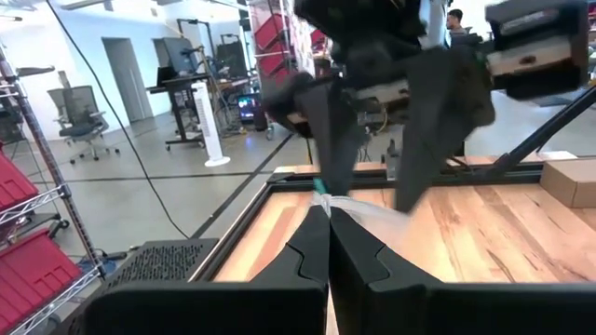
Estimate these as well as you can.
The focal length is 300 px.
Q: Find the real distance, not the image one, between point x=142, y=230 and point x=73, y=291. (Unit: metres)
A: 1.268 m
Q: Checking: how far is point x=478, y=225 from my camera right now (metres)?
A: 0.514 m
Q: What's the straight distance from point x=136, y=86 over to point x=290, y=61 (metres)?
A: 2.922 m
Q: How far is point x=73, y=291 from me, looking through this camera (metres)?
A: 1.043 m
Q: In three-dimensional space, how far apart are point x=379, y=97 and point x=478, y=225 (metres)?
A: 0.432 m
